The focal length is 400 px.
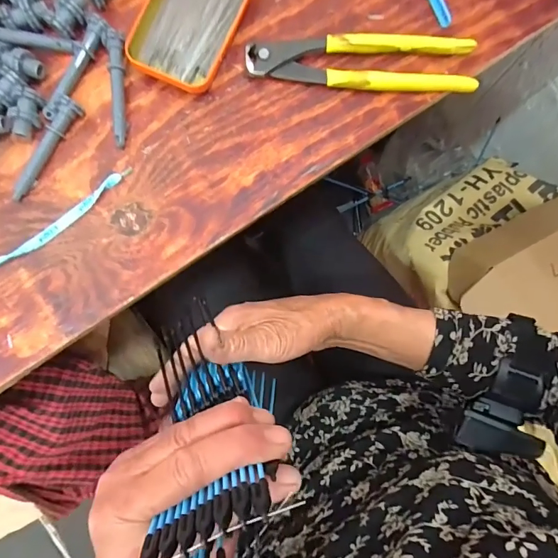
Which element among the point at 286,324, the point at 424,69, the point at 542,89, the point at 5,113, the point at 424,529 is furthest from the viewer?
the point at 542,89

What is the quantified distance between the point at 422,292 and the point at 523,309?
15.4cm

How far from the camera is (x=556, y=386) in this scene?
29.4 centimetres

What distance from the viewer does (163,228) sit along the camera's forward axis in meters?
0.340

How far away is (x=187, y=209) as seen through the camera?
34.2 cm

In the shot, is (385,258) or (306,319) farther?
(385,258)

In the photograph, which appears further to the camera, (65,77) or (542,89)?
(542,89)

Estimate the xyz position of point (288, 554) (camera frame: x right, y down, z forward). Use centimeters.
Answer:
(0.7, 18.7, 27.2)

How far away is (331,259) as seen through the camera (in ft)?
1.942

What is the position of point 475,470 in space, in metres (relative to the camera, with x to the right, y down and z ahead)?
(0.129, 0.125, 0.262)

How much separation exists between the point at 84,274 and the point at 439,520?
30.9 centimetres

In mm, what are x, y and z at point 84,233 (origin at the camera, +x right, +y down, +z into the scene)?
(-165, -39, 339)

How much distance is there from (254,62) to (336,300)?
0.711 ft

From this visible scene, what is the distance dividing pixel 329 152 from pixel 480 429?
26.4cm

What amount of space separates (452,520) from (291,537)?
0.119 metres

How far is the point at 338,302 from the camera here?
321 mm

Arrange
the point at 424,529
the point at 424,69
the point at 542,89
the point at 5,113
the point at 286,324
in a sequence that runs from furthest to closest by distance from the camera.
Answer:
the point at 542,89, the point at 424,69, the point at 5,113, the point at 286,324, the point at 424,529

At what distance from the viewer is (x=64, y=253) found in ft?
1.101

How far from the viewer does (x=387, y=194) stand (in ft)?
3.798

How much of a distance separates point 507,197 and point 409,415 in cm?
54.8

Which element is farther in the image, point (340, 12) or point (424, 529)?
point (340, 12)

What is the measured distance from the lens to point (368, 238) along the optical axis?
1.019 meters

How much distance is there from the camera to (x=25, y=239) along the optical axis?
0.330m
